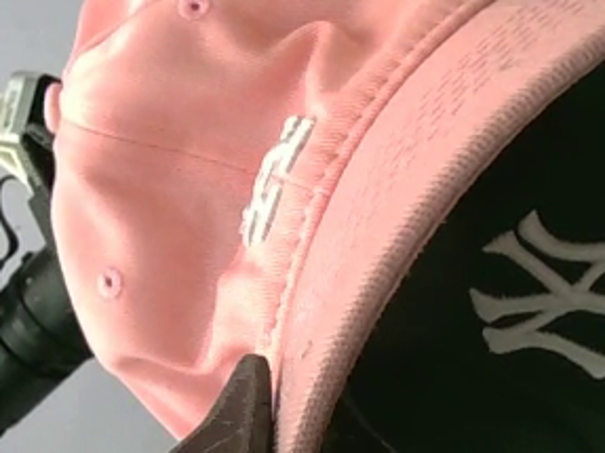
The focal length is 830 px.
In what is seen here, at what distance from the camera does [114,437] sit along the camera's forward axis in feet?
2.483

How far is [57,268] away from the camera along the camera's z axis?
15.47 inches

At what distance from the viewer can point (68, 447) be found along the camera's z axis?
0.750 meters

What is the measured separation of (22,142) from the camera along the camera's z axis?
0.397m

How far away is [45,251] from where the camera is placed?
405 mm

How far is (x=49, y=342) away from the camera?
1.309 ft

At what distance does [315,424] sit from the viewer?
0.098 metres

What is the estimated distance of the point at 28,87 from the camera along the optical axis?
41.4 cm

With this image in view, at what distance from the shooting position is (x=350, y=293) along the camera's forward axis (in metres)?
0.100
